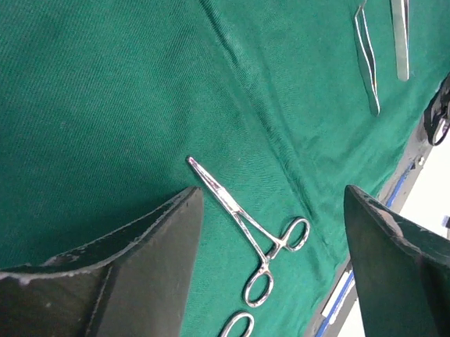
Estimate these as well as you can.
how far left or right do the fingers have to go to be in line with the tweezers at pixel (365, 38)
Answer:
6.4 cm to the right
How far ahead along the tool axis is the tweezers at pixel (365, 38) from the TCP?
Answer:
12.4 cm
